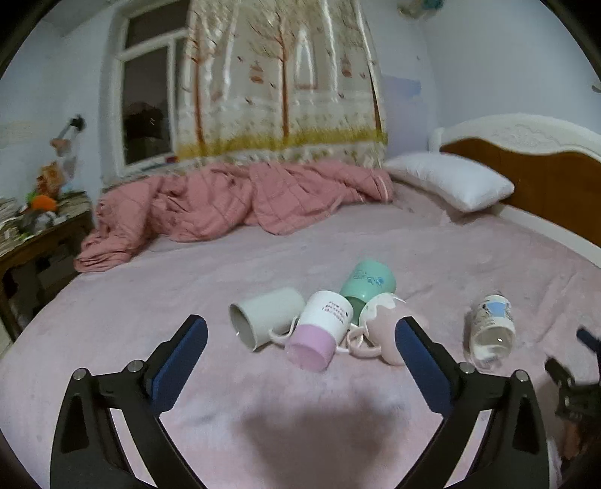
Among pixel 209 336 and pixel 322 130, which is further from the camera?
pixel 322 130

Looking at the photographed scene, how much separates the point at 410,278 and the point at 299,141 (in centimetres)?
93.8

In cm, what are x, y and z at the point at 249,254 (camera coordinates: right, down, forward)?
(-15.1, 0.6, 68.6)

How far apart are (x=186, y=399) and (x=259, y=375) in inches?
4.40

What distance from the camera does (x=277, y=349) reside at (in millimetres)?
339

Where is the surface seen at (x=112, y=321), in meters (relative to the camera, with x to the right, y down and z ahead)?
(-0.436, 0.161, 0.388)

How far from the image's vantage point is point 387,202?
3.580ft

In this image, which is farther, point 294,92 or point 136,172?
point 136,172

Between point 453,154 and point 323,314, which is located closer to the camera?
point 323,314

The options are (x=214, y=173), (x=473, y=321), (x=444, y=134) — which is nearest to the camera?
(x=473, y=321)

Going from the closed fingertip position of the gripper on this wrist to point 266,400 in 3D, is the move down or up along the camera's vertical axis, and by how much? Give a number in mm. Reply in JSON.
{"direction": "down", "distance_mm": 154}

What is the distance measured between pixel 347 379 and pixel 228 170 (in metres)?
0.975

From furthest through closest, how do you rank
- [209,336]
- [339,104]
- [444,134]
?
[444,134], [339,104], [209,336]

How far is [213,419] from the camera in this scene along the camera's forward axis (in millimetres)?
215

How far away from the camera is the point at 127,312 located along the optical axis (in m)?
0.425

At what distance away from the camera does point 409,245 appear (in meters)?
0.642

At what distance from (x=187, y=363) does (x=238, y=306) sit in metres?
0.251

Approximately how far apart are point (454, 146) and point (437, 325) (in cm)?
123.3

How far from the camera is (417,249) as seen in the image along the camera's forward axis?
0.611 meters

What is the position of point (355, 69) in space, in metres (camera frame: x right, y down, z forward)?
(0.302, -0.985, 0.931)

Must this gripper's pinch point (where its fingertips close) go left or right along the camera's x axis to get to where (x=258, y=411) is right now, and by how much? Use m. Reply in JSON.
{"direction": "left", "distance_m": 0.050}

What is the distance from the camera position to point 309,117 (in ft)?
3.486

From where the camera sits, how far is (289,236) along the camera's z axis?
80.0cm

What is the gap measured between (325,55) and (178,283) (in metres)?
1.243

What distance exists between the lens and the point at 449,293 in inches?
16.22

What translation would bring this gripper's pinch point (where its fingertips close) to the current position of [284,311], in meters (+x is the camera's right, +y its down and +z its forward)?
(-0.022, 0.055, 0.212)

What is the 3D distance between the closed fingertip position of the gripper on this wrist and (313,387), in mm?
198
